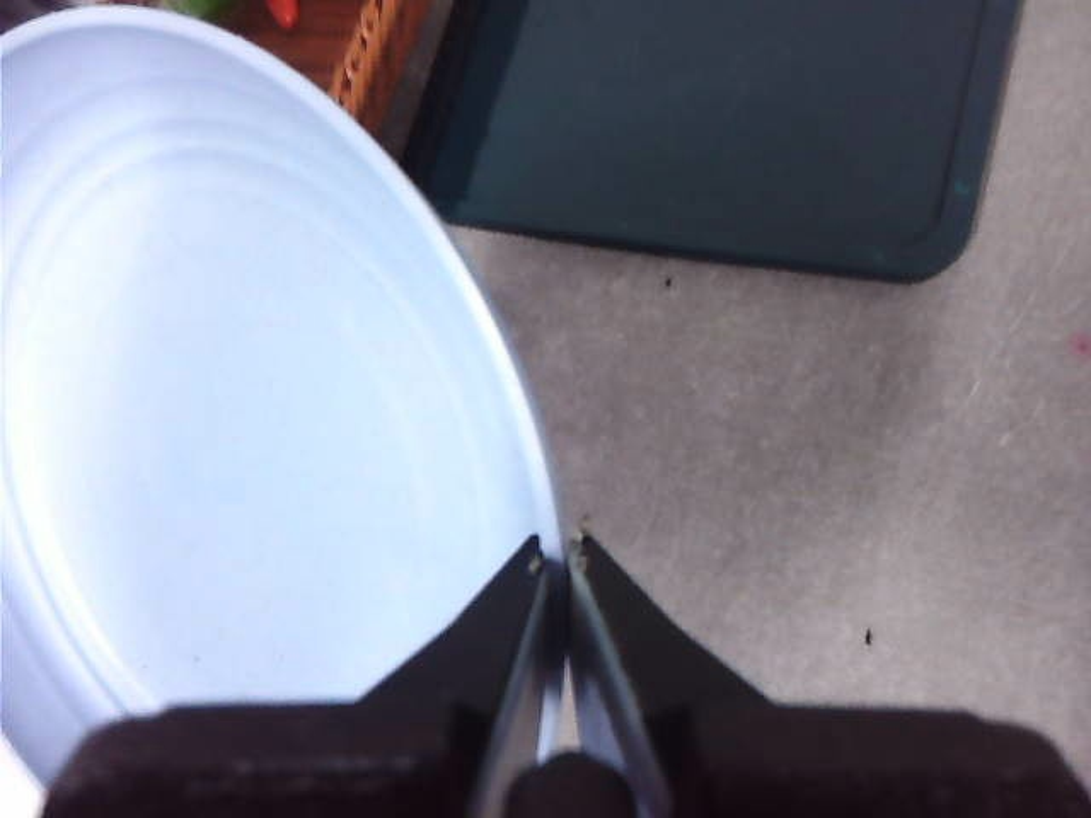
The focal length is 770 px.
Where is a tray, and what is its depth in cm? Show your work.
Location: (716, 128)
Edge pixels: (409, 141), (992, 141)
Span in pixels = 992 - 409 = 583 px
Physical span ~ 27.0 cm
Depth = focal length * physical span / span in pixels = 770 * 27.0 / 583 = 35.7 cm
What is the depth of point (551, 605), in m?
0.12
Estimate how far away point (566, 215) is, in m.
0.36
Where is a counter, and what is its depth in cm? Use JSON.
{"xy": [819, 495], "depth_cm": 30.2}
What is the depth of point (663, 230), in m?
0.34
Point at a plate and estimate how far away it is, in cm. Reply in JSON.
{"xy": [224, 392], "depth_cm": 17.7}
